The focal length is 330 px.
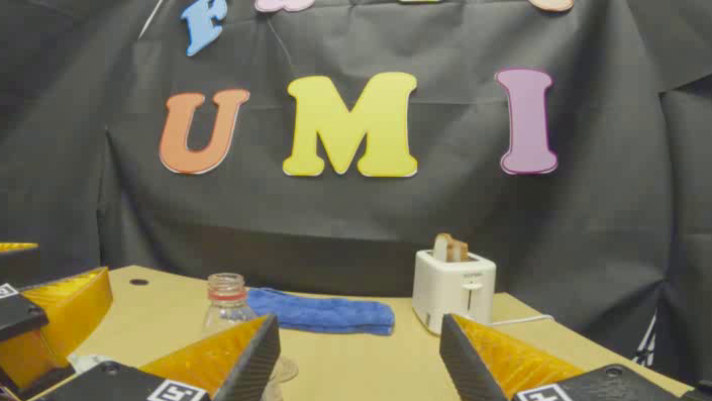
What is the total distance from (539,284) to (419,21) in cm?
92.9

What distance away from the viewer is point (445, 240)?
663 mm

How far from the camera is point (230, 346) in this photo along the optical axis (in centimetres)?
11.6

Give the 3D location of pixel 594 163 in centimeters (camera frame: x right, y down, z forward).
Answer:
(60.6, -9.6, 65.4)

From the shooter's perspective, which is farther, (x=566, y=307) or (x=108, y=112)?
(x=108, y=112)

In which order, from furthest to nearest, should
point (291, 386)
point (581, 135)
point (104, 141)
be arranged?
point (104, 141) > point (581, 135) > point (291, 386)

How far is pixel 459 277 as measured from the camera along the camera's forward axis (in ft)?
1.794

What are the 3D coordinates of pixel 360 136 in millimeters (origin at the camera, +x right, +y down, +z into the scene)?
(10, -191, 839)

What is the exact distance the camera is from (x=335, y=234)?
83.0cm

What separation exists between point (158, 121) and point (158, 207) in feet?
1.223

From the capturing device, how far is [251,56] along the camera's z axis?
3.168ft

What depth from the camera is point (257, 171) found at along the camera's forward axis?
895mm

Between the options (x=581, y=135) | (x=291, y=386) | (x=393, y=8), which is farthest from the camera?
(x=393, y=8)

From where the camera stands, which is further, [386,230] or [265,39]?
[265,39]

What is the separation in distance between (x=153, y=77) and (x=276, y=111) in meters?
0.685

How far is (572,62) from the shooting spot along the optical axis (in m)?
0.674

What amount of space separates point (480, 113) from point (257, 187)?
65.0 centimetres

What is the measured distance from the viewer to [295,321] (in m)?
0.625

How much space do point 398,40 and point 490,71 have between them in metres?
0.296

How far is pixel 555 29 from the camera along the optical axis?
2.281 feet

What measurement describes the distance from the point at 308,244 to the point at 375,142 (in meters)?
0.352

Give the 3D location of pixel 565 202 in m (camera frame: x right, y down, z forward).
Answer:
(0.519, 0.015, 0.684)
